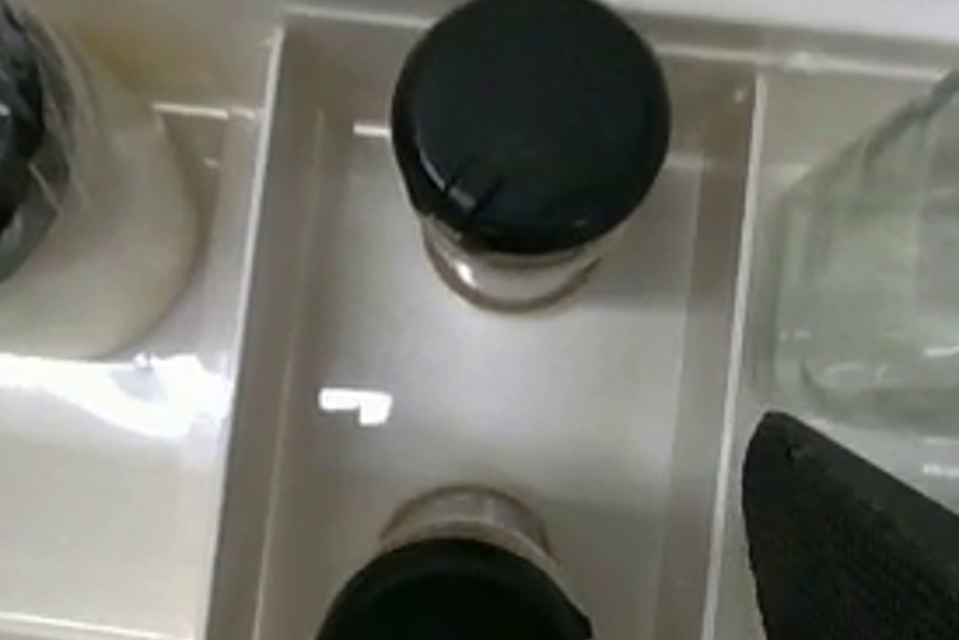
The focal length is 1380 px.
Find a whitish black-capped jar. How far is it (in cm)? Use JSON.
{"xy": [530, 99], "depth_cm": 20.1}
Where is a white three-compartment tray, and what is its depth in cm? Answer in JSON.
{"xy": [166, 512], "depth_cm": 30.6}
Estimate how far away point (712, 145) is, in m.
0.288
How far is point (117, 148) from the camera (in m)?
0.246
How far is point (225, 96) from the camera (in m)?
0.304
